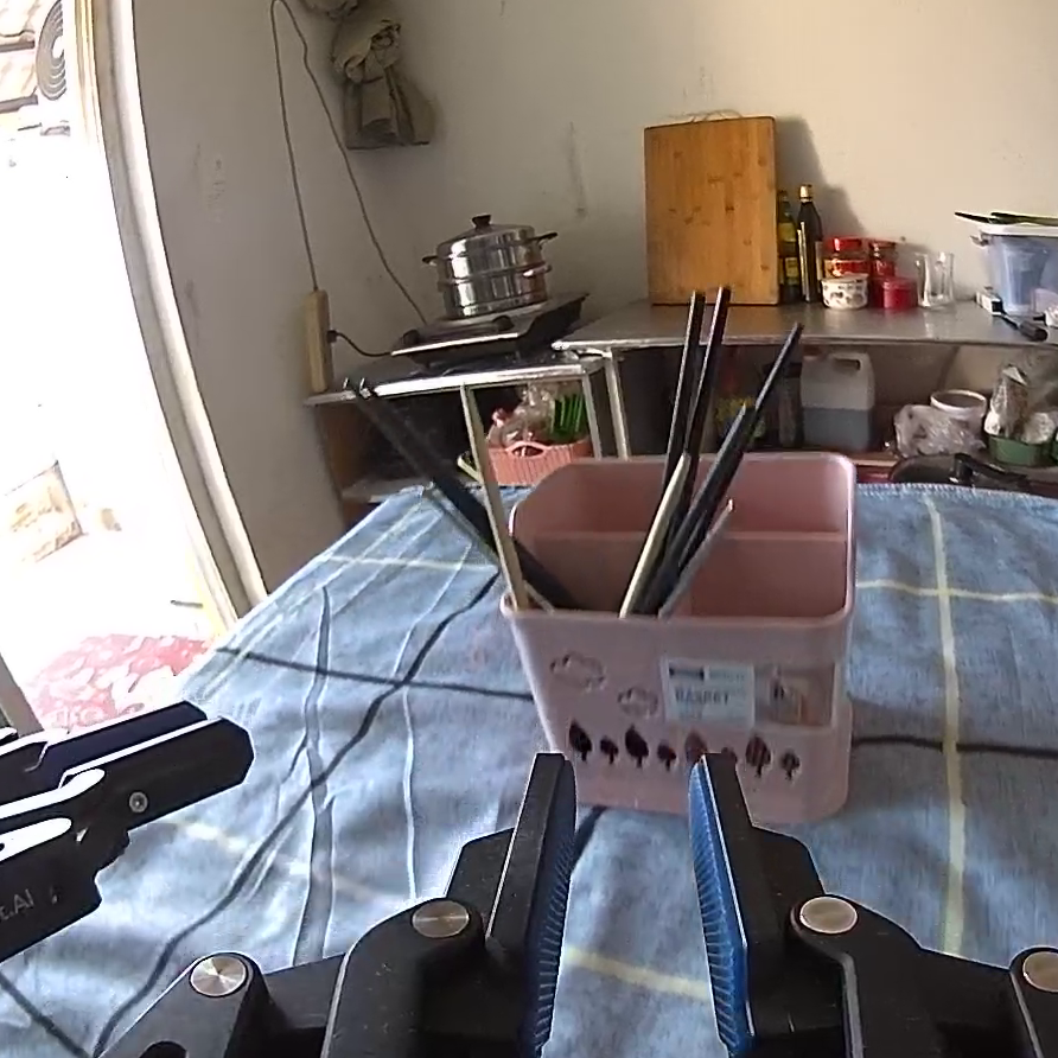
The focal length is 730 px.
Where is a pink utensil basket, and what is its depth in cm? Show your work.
Position in the image: (746, 674)
Edge pixels: (513, 634), (849, 640)
Size in the image = sqrt((849 - 513)^2 + (640 - 634)^2) = 336 px
Real size ≈ 14.0 cm
Distance from the camera = focal length * real size / size in the image = 730 * 14.0 / 336 = 30.4 cm
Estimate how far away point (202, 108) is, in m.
1.091
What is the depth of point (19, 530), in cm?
294.3
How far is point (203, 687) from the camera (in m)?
0.485
